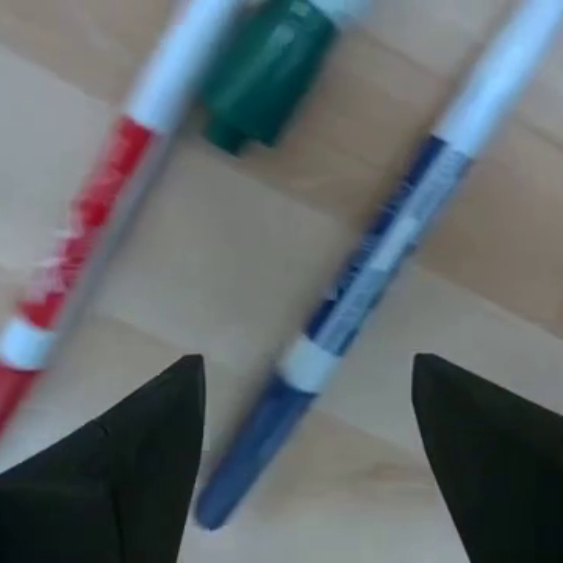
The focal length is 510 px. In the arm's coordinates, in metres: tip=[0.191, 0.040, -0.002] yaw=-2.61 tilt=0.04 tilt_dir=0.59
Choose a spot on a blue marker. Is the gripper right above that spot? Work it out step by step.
Blue marker: pixel (385, 266)
Going straight down, the gripper lands at: (309, 361)
Offset right in the image ≈ 0.015 m
Offset up in the image ≈ 0.022 m
Image right, in the arm's axes = (cos(yaw), sin(yaw)) = (cos(-2.61), sin(-2.61)) = (-0.862, -0.507)
Image up, in the arm's axes = (-sin(yaw), cos(yaw)) = (0.507, -0.862)
Move = offset right × image right + offset up × image up = 0.015 × (-0.862, -0.507) + 0.022 × (0.507, -0.862) = (-0.002, -0.027) m
New position = tip + move = (0.191, 0.040) + (-0.002, -0.027) = (0.189, 0.013) m
Length of the move = √((-0.002)² + (-0.027)²) = 0.027 m
Lined up (within 0.02 m)? 0.027 ≥ 0.02, so no
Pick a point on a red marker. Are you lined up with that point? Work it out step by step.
Red marker: pixel (64, 297)
Going straight down, the gripper lands at: (309, 361)
Offset right in the image ≈ -0.053 m
Offset up in the image ≈ 0.014 m
Image right, in the arm's axes = (cos(yaw), sin(yaw)) = (cos(-2.61), sin(-2.61)) = (-0.862, -0.507)
Image up, in the arm's axes = (-sin(yaw), cos(yaw)) = (0.507, -0.862)
Move = offset right × image right + offset up × image up = -0.053 × (-0.862, -0.507) + 0.014 × (0.507, -0.862) = (0.053, 0.015) m
New position = tip + move = (0.191, 0.040) + (0.053, 0.015) = (0.244, 0.055) m
Length of the move = √(0.053² + 0.015²) = 0.055 m
Lined up (within 0.02 m)? 0.055 ≥ 0.02, so no
